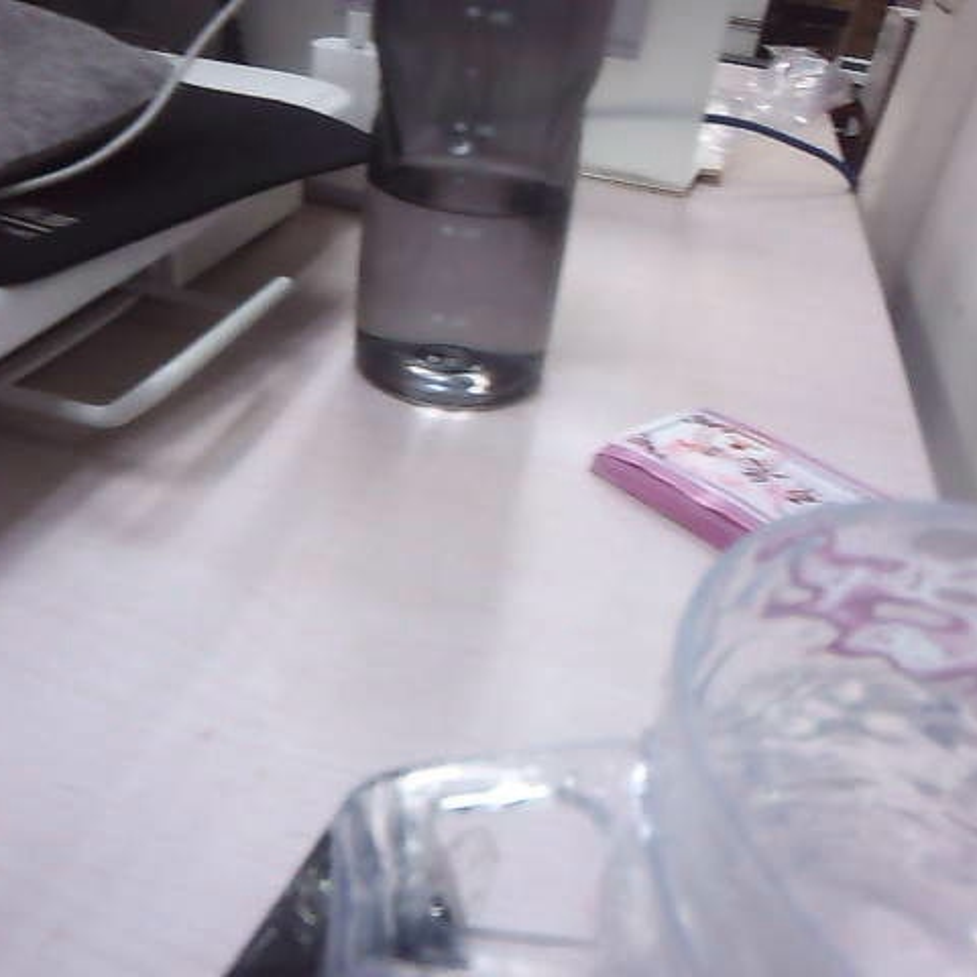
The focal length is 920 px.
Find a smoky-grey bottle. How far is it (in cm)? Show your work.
Location: (465, 202)
Endpoints: (368, 196), (569, 207)
Apparent size = √((569 − 368)² + (207 − 196)²) = 201 px
True size ≈ 6.4 cm
Distance = focal length × true size ÷ apparent size = 920 × 6.4 ÷ 201 = 29.3 cm
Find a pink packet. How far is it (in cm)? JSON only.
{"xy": [729, 471], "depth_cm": 28.4}
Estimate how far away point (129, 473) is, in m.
0.265
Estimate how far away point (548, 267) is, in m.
0.304
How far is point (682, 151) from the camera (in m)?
0.558
